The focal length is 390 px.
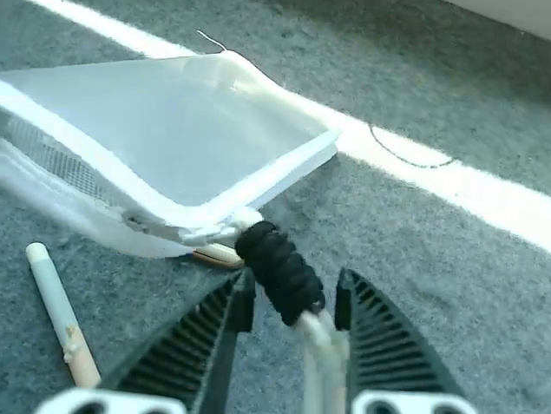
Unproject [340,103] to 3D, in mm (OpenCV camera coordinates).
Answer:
(56, -89, 335)

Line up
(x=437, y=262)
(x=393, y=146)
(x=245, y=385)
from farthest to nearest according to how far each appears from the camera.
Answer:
(x=393, y=146)
(x=437, y=262)
(x=245, y=385)

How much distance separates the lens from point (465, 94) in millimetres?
355

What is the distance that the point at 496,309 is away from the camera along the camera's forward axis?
26.2 cm

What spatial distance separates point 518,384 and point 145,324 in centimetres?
23.4

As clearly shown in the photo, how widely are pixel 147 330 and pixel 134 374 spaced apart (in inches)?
6.58

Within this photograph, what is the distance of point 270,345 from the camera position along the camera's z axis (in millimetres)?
239

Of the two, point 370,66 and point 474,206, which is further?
point 370,66

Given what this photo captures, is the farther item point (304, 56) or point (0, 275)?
point (304, 56)

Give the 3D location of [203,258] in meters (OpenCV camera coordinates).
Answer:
(-0.047, 0.033, 0.256)

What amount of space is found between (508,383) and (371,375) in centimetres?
21.6

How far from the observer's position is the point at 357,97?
0.34 meters

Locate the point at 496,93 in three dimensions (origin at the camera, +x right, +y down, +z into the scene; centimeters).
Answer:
(20.5, -10.6, 35.9)

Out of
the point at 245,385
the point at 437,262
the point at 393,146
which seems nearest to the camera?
the point at 245,385

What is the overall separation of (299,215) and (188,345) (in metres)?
0.20

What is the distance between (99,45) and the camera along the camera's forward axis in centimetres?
33.7

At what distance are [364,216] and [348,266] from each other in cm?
4.2

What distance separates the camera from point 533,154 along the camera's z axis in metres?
0.33

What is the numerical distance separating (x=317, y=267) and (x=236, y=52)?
0.679 ft

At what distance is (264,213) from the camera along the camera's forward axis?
0.28 metres

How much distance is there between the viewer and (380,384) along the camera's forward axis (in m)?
0.08

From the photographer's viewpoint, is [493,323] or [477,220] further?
[477,220]

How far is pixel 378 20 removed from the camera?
0.39 m
